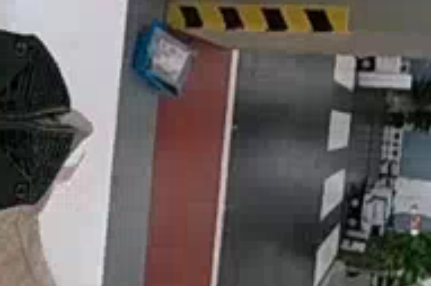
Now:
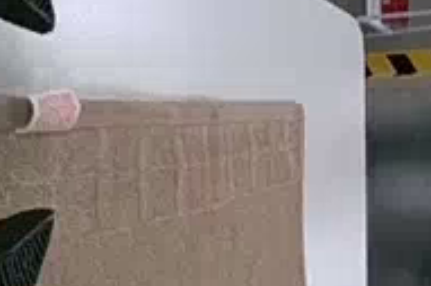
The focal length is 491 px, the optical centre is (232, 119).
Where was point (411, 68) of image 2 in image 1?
[283, 25]
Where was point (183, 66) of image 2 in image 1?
out of view
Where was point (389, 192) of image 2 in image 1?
[262, 158]
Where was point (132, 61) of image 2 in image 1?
out of view
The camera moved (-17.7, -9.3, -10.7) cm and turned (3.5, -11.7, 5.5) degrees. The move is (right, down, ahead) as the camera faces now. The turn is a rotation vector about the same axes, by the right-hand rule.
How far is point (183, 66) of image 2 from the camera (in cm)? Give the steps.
Match in image 1: out of view, so can't triangulate
Estimated depth ≈ 32.3 cm
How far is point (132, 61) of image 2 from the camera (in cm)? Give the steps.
Match in image 1: out of view, so can't triangulate
Estimated depth ≈ 28.5 cm
